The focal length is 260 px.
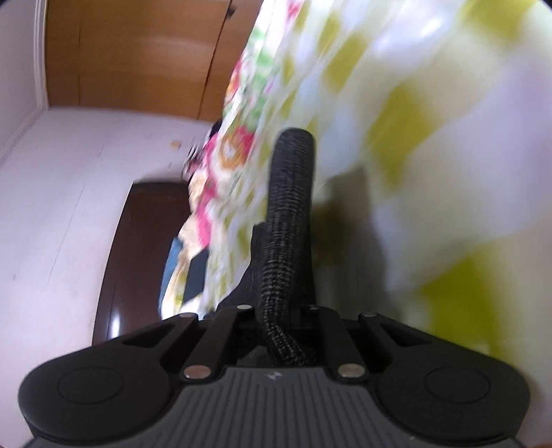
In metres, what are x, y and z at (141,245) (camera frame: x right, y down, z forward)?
(-0.794, 0.124, 1.407)

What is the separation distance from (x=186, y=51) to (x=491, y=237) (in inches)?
93.62

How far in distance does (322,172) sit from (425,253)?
5.44 inches

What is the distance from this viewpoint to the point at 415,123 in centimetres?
12.6

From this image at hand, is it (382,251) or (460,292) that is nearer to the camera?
(460,292)

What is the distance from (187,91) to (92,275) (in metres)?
1.76

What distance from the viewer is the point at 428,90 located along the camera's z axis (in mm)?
117

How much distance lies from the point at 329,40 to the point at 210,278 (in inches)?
28.05

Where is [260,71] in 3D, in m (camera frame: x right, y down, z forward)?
(-0.037, -0.366, 0.553)

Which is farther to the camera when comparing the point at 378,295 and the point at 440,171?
the point at 378,295

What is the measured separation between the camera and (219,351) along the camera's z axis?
0.206ft

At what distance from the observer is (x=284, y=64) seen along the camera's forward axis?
1.392ft

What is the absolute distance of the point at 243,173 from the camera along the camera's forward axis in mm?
619

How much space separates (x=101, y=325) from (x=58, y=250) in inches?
24.11

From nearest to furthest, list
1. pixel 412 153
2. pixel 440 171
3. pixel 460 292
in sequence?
pixel 460 292, pixel 440 171, pixel 412 153

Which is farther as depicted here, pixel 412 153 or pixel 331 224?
pixel 331 224

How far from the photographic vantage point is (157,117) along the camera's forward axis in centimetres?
226.9

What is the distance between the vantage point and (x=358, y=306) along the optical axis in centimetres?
15.2

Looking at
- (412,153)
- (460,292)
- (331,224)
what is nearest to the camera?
(460,292)

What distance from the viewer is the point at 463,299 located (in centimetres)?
8.4

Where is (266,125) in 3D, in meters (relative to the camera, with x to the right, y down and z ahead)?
(-0.019, -0.189, 0.479)

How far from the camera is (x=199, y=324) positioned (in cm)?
8.9

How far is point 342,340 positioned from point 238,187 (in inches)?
24.01
